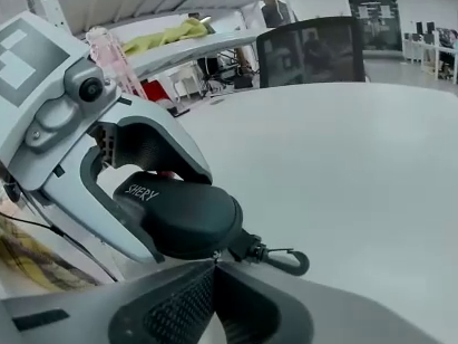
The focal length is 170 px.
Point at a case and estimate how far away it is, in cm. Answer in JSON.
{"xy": [178, 212], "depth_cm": 12.0}
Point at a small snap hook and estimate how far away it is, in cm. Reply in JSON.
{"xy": [283, 259], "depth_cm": 12.3}
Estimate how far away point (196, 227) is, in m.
0.111
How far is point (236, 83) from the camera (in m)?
1.018
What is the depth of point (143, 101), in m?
0.135
